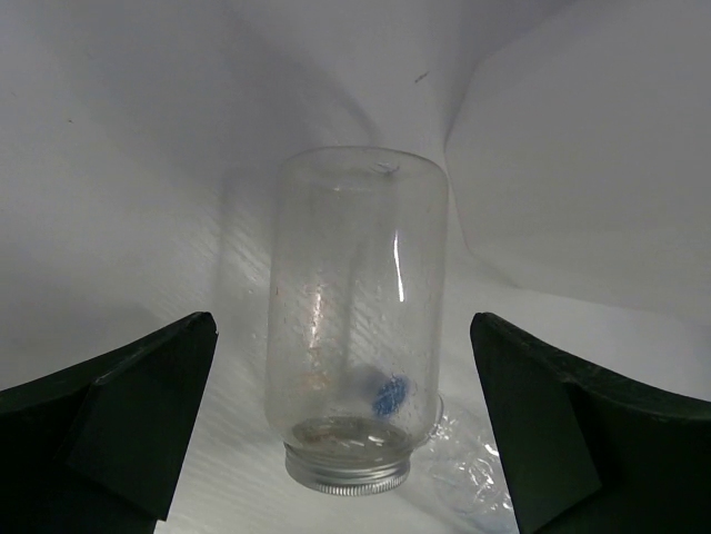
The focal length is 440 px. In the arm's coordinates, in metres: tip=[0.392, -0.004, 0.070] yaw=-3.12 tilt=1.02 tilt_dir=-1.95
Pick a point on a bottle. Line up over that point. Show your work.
Bottle: pixel (359, 255)
Going straight down, the gripper lands at: (272, 309)
Gap right in the image ≈ 0.049 m
Gap up in the image ≈ 0.027 m
Image right, in the arm's axes = (cos(yaw), sin(yaw)) = (cos(-3.12), sin(-3.12)) = (-1.000, -0.022)
Image up, in the arm's axes = (-sin(yaw), cos(yaw)) = (0.022, -1.000)
Move = gap right × image right + gap up × image up = 0.049 × (-1.000, -0.022) + 0.027 × (0.022, -1.000) = (-0.048, -0.028) m
New position = tip + move = (0.392, -0.004) + (-0.048, -0.028) = (0.344, -0.032) m
Length of the move = √((-0.048)² + (-0.028)²) = 0.056 m
Lined up before moving (within 0.02 m)? 0.056 ≥ 0.02, so no
